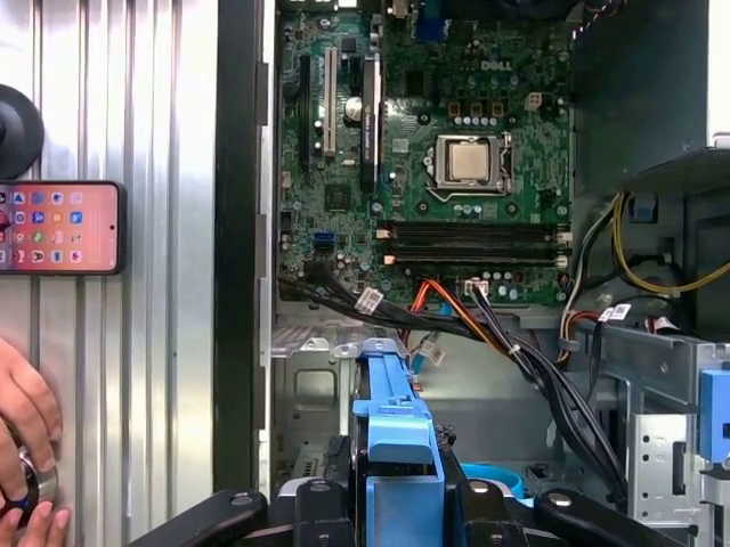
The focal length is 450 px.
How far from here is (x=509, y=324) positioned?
0.389m

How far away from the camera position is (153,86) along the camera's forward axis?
0.389 metres

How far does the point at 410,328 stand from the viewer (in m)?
0.323

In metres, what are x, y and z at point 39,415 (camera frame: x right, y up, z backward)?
(-0.268, -0.112, -0.366)

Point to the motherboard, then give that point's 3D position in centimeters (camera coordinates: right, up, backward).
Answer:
[342, 218], at (-1.8, 5.0, -37.4)

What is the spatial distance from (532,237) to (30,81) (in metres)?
0.451

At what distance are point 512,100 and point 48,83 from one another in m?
0.400

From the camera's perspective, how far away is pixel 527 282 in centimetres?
37.9

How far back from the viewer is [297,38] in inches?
14.68

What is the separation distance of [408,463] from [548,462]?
0.334 meters

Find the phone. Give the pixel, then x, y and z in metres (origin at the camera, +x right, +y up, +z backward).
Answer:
[59,228], at (-0.257, 0.042, -0.375)

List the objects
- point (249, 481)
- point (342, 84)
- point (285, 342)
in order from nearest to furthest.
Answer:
1. point (249, 481)
2. point (285, 342)
3. point (342, 84)

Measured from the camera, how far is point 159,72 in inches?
15.31

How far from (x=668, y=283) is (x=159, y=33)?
494 millimetres

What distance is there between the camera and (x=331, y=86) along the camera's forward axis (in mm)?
368

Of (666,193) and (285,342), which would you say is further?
(666,193)

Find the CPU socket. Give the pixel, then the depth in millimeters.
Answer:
(468,161), 374 millimeters

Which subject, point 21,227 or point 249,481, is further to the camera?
point 21,227

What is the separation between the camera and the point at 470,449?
397mm

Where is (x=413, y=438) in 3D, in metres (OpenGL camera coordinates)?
(0.013, -0.043, -0.121)
